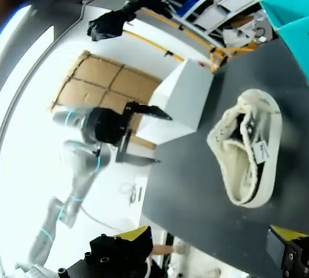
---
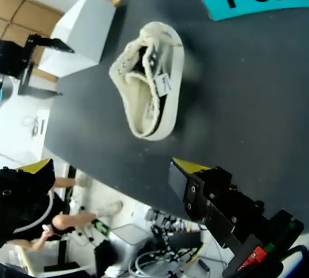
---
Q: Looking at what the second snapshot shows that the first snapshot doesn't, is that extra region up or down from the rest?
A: Down.
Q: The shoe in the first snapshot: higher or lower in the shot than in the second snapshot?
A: Lower.
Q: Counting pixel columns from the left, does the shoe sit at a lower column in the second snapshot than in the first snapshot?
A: Yes.
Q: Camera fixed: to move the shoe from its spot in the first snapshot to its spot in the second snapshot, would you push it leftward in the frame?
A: Yes.
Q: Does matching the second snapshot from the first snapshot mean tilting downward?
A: Yes.
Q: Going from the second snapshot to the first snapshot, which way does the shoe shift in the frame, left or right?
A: Right.
